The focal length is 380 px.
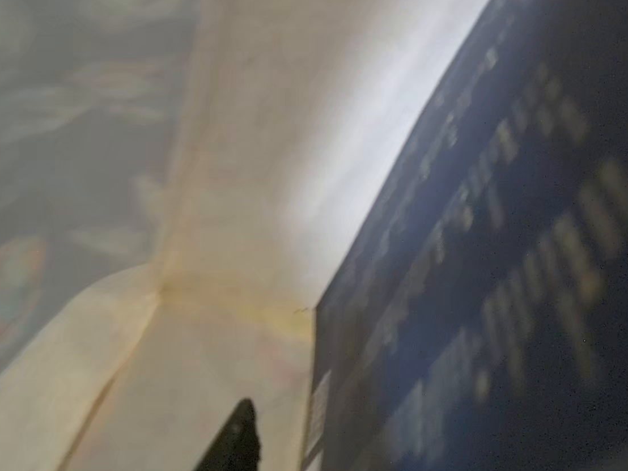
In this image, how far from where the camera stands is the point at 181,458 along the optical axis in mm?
159

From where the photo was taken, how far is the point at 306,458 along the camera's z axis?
156 millimetres

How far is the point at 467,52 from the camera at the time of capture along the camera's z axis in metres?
0.12

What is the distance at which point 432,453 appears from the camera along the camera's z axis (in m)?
0.08

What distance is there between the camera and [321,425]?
0.495ft
